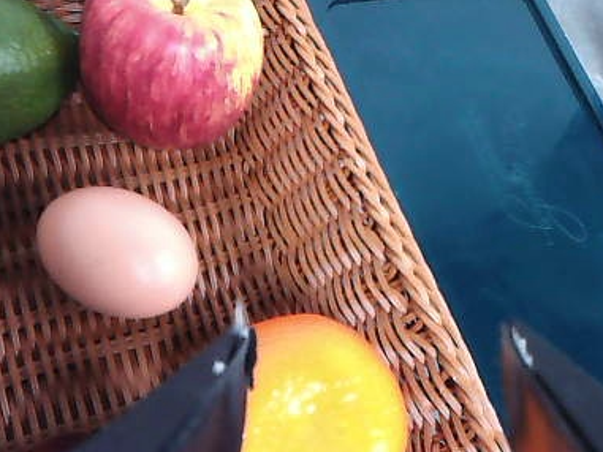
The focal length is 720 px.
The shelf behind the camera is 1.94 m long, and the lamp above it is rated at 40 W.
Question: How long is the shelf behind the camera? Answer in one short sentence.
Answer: The shelf is 1.94 m long.

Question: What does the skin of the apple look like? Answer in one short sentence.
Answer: The apple's skin is red with yellow patches and streaks.

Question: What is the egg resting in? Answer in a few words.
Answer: A brown wicker basket.

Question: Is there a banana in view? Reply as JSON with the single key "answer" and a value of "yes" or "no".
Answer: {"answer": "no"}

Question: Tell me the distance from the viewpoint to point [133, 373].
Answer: It's 28.8 cm away.

